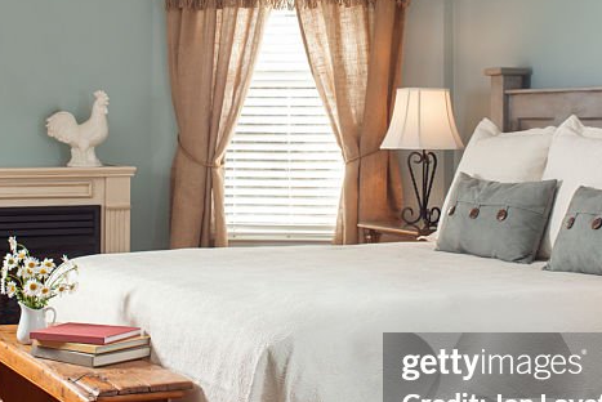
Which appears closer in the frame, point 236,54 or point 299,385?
point 299,385

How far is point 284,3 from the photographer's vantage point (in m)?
6.17

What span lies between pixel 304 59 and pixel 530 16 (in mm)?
1220

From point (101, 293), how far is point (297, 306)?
1.03m

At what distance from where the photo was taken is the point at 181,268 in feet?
13.4

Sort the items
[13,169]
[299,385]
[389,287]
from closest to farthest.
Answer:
[299,385], [389,287], [13,169]

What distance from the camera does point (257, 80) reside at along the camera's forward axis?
633 centimetres

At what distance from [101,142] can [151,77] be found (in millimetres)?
467

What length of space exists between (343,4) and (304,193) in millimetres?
1002

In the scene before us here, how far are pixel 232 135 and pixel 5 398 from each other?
2.53 m

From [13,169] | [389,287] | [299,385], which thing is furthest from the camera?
[13,169]

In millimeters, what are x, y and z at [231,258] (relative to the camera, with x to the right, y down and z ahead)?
(-253, 208, 4360)

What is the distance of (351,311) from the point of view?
3.20 m

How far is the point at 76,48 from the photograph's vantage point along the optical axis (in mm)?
6056

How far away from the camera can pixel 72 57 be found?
19.8 feet

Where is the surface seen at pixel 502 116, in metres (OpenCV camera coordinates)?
(0.94, -0.39, 5.67)

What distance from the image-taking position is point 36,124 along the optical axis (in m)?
5.99

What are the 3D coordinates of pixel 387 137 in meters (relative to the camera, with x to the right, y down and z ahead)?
(0.41, -0.30, 5.77)

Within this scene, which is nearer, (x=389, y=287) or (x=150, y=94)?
(x=389, y=287)

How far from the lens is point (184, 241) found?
617 cm

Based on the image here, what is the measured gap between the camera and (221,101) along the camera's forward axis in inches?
243

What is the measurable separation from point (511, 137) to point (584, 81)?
549mm

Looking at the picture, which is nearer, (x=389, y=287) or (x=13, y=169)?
(x=389, y=287)
